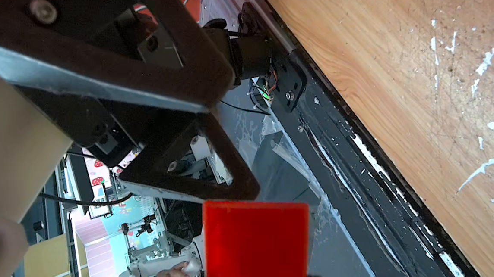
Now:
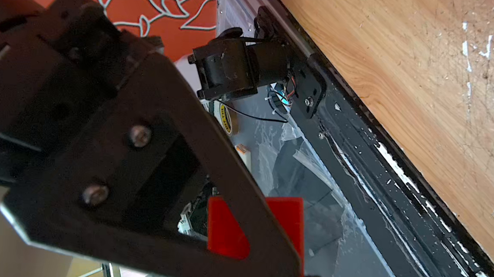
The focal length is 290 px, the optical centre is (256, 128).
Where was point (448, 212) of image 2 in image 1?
[416, 197]
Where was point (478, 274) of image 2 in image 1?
[441, 254]
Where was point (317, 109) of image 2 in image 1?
[297, 103]
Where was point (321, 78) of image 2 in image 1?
[302, 73]
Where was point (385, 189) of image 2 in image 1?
[359, 178]
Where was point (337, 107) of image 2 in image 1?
[316, 101]
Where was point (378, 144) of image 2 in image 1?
[354, 136]
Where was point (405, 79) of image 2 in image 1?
[380, 72]
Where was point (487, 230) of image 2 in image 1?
[450, 212]
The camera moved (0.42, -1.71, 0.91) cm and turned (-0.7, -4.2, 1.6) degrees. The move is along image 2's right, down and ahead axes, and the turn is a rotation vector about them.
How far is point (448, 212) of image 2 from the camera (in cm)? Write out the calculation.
In image 1: (416, 197)
Lens distortion: small, but non-square pixels can throw off triangulation
Depth by eye ≈ 28.2 cm
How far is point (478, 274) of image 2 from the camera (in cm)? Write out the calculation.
In image 1: (441, 254)
Lens distortion: small, but non-square pixels can throw off triangulation
Depth by eye ≈ 26.9 cm
